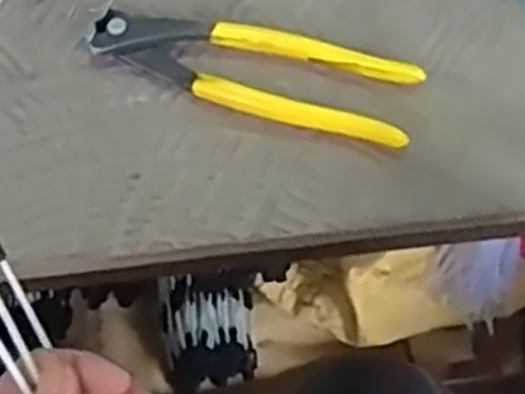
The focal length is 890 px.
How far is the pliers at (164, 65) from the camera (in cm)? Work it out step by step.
Opposite edges: (95, 54), (406, 132)
Real size across the view ~ 15.7 cm
Size in pixels = sqrt((406 - 95)**2 + (132 - 54)**2) = 321 px
Depth = focal length * real size / size in pixels = 890 * 15.7 / 321 = 43.5 cm
